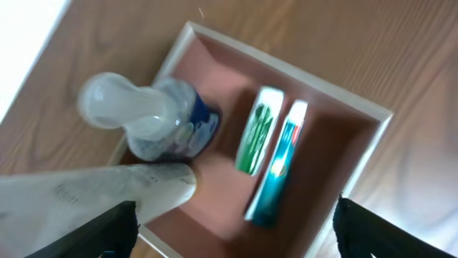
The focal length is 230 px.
[request] Setting something down next to the white tube located at (107, 193) but not between the white tube located at (107, 193) and the green tube located at (259, 129), which side of the white tube located at (107, 193) should it go, left or right?
[reply] left
[request] If a sheet were pulled sideways across the picture so it covered the white tube located at (107, 193) before the green tube located at (259, 129), which side would it come from, right or left?
[reply] left
[request] If a banner gradually covered the image from the bottom up, which of the white tube located at (107, 193) or the green tube located at (259, 129) would be hidden first?
[reply] the white tube
[request] To keep clear of the teal tube located at (278, 175), should the operator jog the gripper to the right or left, as seen in the camera image?
[reply] left
[request] In a depth visualization where nearer surfaces are drawn brighter, which would appear darker, the white tube located at (107, 193) or the green tube located at (259, 129)?
[reply] the green tube
[request] In a top-to-bottom list of what's in the photo, would the green tube located at (259, 129) be placed ahead of the teal tube located at (278, 175)?
[reply] yes
